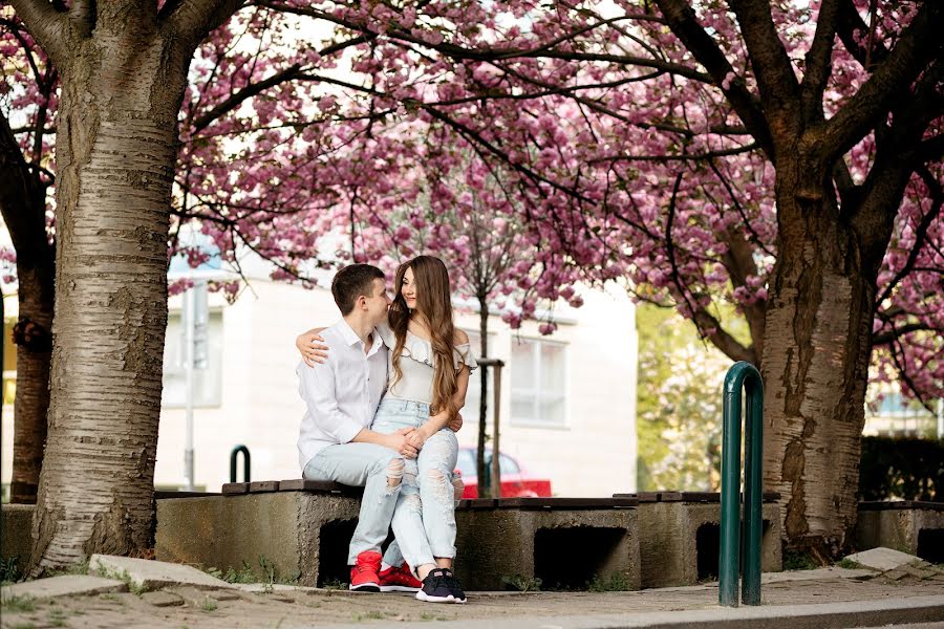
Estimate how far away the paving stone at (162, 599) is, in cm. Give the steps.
Opposite edges: (144, 600), (182, 598)
Physical span ≈ 15.3 cm
Span in the image = √((182 - 144)² + (600 - 598)²) = 38 px
Focal length ≈ 2490 px
Depth = focal length · physical span / span in the image = 2490 · 15.3 / 38 = 1002.6 cm
